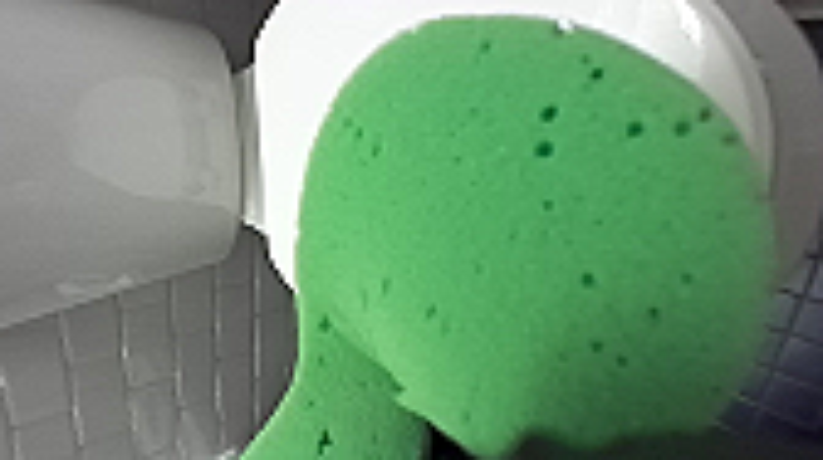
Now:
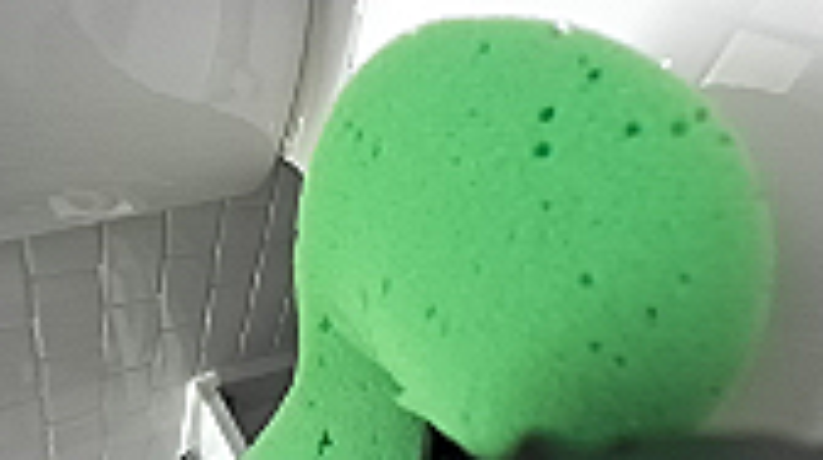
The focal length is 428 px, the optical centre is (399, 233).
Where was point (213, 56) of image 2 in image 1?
[184, 160]
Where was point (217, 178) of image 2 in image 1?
[200, 245]
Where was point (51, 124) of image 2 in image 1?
[86, 219]
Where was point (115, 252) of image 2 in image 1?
[133, 336]
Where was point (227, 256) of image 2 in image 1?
[226, 331]
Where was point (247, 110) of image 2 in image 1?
[212, 191]
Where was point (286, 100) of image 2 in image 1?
[238, 180]
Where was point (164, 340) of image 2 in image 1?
[183, 418]
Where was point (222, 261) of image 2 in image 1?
[223, 336]
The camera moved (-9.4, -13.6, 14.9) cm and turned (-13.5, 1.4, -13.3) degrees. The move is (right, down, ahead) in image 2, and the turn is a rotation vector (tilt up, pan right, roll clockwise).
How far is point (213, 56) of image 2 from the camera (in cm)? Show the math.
In image 1: (184, 160)
Lens distortion: small
Corrected for the turn = (184, 160) rotated by (13.5, -1.4, 13.3) degrees = (189, -7)
Shift in y = -7 - 56 = -63 px
Pixels from centre = -7 - 233 = -240 px
Depth = (focal length · move down - pixels from centre · move ahead) / shift = (428 · (-13.6) - (-240) · 14.9) / (-63) = (-5820.8 - (-3576)) / (-63) = -2244.8 / (-63) = 35.6 cm
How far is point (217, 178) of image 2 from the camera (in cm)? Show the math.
In image 1: (200, 245)
Lens distortion: small
Corrected for the turn = (200, 245) rotated by (13.5, -1.4, 13.3) degrees = (195, 93)
Shift in y = 93 - 178 = -85 px
Pixels from centre = 93 - 233 = -140 px
Depth = (focal length · move down - pixels from centre · move ahead) / shift = (428 · (-13.6) - (-140) · 14.9) / (-85) = (-5820.8 - (-2086)) / (-85) = -3734.8 / (-85) = 43.9 cm
